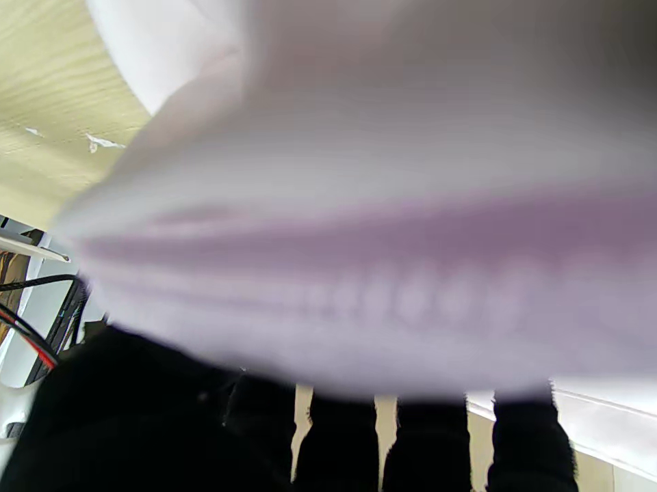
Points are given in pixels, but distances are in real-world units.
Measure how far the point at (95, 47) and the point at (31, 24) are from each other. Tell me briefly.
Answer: It's about 2.8 centimeters.
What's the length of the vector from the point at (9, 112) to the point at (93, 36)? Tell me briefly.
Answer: Around 15.8 centimeters, point to point.
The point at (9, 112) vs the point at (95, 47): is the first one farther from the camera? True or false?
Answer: True.
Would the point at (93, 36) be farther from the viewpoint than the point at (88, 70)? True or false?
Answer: False.
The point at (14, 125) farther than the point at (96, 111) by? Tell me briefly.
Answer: 5.5 centimeters.
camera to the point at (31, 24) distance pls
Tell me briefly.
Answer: Roughly 16.9 centimeters.
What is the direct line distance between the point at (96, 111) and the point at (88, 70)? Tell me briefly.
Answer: About 4.5 centimeters, straight-line.
